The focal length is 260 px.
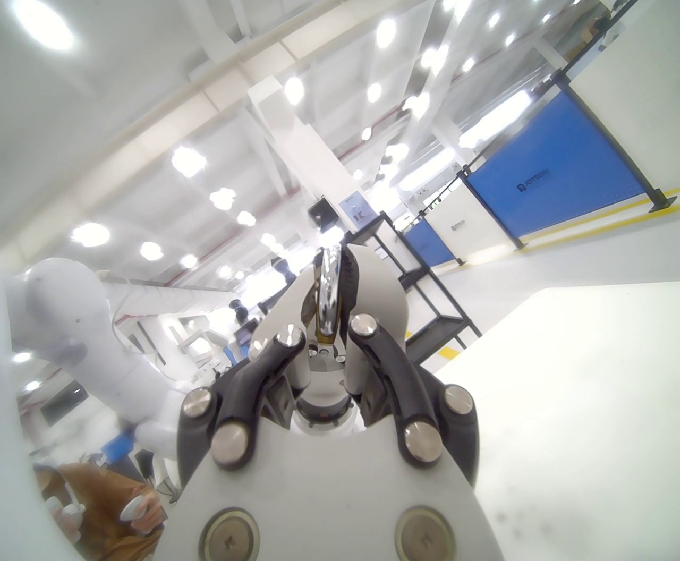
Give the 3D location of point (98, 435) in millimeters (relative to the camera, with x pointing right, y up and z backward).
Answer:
(-4172, -2901, -4221)

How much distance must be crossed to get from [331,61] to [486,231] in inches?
113.51

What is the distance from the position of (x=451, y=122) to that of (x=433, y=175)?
1.059 m

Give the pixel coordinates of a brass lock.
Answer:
(328, 298)

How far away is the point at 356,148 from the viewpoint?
481.7cm

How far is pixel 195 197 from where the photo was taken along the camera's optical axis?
12.567 feet

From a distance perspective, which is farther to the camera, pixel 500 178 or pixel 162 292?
pixel 162 292

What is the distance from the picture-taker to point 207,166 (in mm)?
3486

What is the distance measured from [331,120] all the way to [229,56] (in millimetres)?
1806

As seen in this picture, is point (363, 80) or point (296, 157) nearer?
point (296, 157)

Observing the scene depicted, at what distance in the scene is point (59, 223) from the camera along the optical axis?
8.198ft

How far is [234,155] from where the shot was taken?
3.589m

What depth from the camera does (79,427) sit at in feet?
13.853

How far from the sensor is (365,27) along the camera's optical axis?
272.9 centimetres

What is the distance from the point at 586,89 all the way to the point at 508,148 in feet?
2.526

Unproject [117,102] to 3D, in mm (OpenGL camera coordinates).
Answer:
(-2121, 1673, -2342)

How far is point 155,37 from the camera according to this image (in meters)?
2.094

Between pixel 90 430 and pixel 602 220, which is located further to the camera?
pixel 90 430
